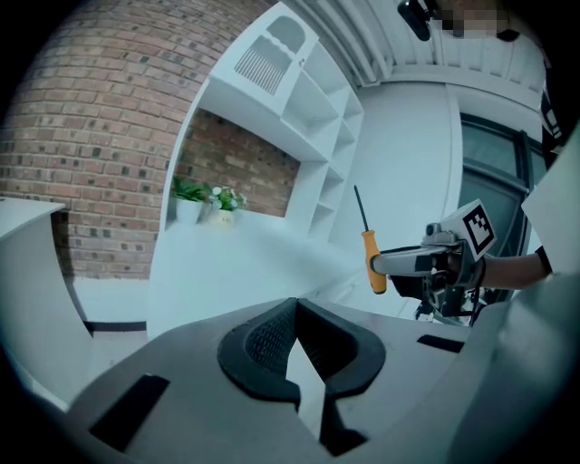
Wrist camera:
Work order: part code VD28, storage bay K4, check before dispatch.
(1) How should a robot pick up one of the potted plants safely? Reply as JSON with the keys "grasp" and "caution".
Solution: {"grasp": "hold the pot around its sides", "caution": "keep it upright and avoid squeezing the leaves"}
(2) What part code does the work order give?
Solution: The part code is VD28.
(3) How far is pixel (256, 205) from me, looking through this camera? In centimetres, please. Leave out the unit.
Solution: 88.0
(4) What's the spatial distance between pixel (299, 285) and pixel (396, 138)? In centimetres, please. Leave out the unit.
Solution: 149.1
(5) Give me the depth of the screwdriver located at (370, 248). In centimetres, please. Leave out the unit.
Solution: 17.5
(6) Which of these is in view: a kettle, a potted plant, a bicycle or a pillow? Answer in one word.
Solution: Plant
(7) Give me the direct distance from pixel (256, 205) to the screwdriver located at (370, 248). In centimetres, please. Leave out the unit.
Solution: 81.1
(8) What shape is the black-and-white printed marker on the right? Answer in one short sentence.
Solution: The marker is square.
